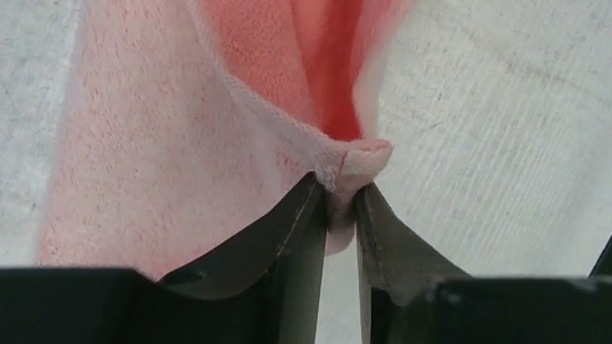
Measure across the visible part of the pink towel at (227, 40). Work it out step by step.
True size ~ 11.3 cm
Edges: (84, 13), (383, 71)
Size in pixels = sqrt((383 - 84)**2 + (71 - 13)**2) = 305 px
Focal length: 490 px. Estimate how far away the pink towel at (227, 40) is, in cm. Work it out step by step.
Depth = focal length * true size / size in pixels = 490 * 11.3 / 305 = 18.2 cm
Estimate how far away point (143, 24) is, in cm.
17.1
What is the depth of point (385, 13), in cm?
18.4
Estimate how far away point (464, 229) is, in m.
0.242
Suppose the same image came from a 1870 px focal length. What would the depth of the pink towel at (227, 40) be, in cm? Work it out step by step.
Depth = focal length * true size / size in pixels = 1870 * 11.3 / 305 = 69.3 cm
